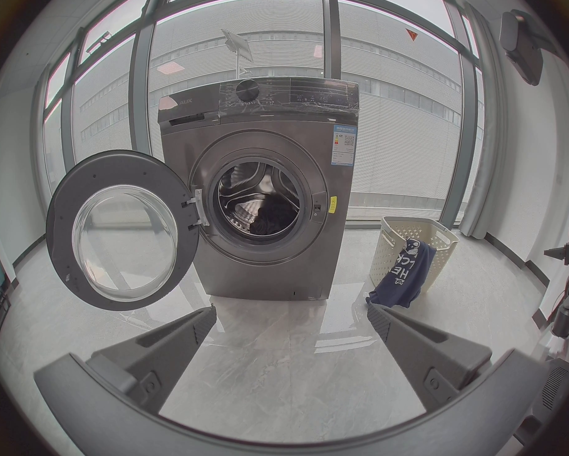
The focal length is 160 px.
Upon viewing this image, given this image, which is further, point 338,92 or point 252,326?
point 252,326

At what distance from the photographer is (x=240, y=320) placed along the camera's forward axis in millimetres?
632

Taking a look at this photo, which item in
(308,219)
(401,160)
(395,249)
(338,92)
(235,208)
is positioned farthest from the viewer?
(401,160)

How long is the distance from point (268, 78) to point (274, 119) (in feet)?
0.387

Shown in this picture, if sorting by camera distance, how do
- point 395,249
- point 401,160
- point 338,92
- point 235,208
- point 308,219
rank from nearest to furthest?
1. point 338,92
2. point 308,219
3. point 395,249
4. point 235,208
5. point 401,160

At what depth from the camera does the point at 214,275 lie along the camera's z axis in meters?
0.645

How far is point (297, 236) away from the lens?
0.544m

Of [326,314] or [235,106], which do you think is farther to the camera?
[326,314]

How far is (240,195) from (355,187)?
0.956 m

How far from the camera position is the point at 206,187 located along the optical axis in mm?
474

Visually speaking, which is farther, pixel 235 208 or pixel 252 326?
pixel 235 208

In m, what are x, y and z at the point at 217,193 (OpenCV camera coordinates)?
(-0.228, -0.116, 0.515)

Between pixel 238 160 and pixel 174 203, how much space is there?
22.3 centimetres

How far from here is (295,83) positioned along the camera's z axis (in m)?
0.323

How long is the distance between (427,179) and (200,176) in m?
1.830

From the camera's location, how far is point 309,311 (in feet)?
2.209

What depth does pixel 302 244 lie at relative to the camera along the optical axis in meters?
0.558

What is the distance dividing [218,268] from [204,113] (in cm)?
55.0

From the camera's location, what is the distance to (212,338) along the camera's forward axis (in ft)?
1.791

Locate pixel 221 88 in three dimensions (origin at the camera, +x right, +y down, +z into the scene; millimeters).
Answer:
(-169, -370, 329)

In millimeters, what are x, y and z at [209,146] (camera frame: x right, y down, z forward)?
(-215, -232, 410)

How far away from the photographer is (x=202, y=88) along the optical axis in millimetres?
325

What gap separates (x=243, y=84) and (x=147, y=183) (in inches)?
13.82
